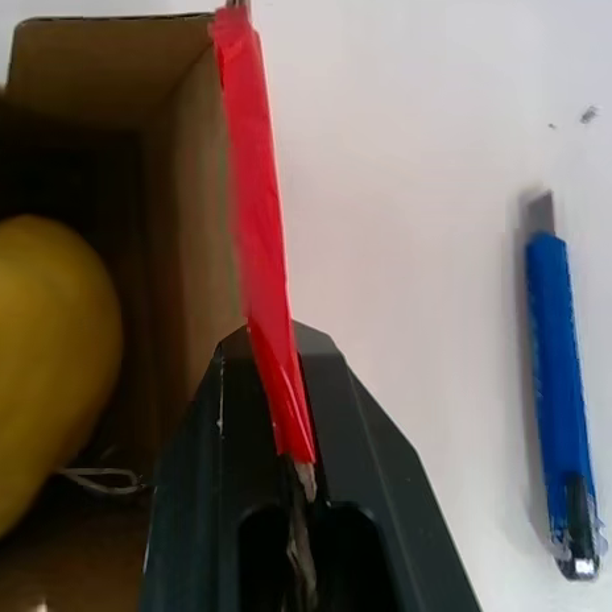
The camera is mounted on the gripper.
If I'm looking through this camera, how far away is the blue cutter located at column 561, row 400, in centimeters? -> I'd say 18.3 cm.
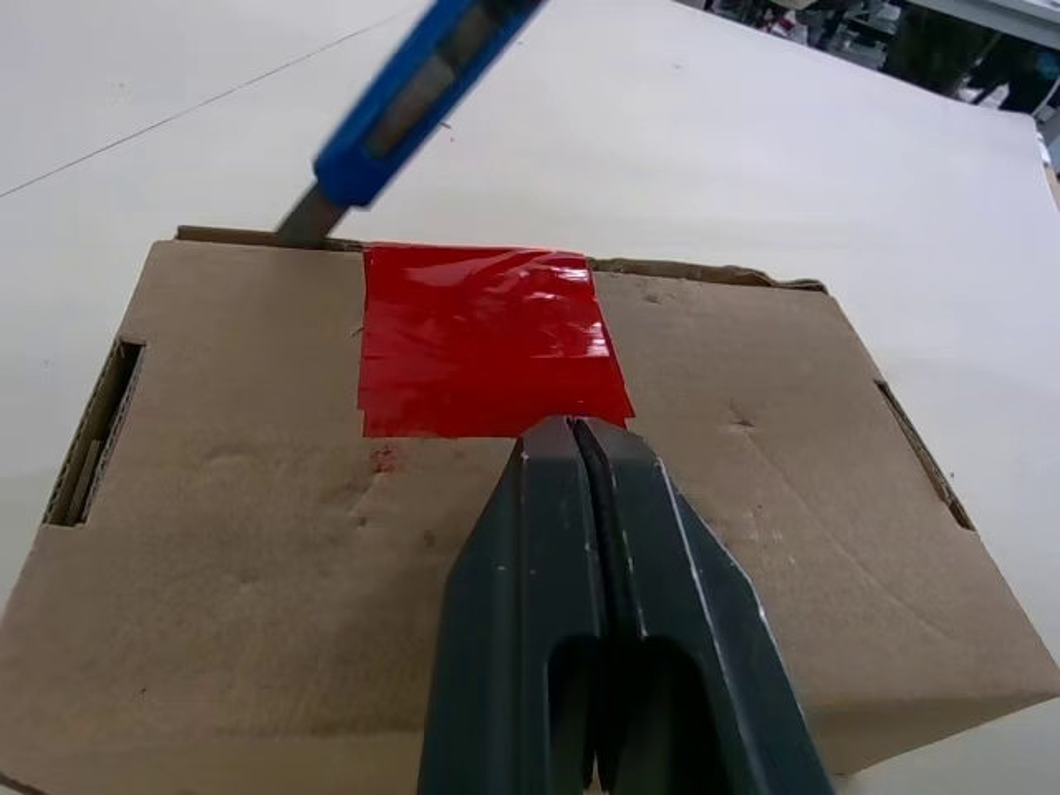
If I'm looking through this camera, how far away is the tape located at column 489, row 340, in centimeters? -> I'd say 11.8 cm.
